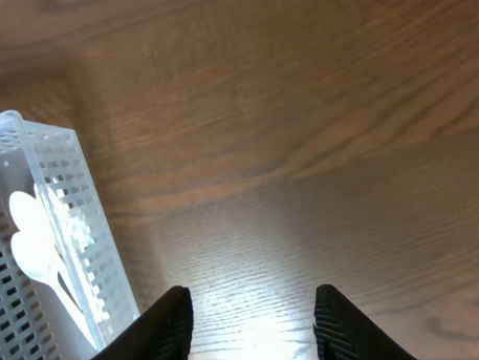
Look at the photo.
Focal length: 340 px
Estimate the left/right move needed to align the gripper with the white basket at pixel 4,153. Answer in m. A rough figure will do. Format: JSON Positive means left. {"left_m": 0.26}
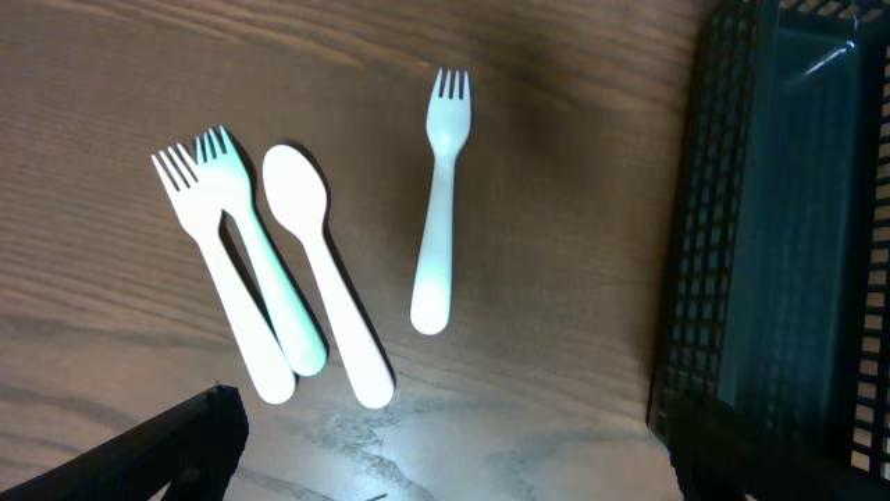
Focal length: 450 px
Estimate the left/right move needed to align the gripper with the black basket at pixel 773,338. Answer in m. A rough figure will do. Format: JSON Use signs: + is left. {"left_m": -0.19}
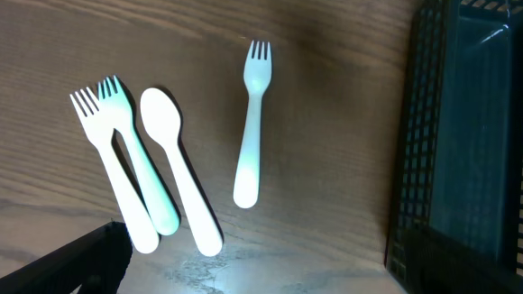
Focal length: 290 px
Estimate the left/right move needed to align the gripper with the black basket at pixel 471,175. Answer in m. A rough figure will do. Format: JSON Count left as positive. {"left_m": -0.20}
